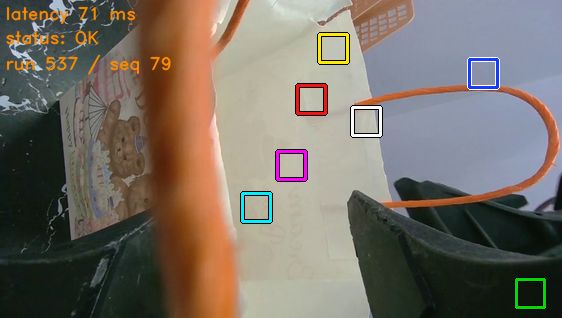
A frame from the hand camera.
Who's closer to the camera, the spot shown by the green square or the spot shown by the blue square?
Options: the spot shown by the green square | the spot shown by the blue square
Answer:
the spot shown by the green square
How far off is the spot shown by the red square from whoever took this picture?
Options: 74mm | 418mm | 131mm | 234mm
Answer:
234mm
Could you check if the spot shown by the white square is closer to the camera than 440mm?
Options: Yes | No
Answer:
Yes
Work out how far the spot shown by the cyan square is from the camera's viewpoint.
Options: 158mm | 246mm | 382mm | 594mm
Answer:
246mm
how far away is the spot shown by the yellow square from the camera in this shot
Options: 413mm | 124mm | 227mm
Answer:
227mm
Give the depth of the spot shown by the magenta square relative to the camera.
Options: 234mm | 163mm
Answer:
234mm
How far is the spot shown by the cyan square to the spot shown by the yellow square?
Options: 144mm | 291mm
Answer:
144mm
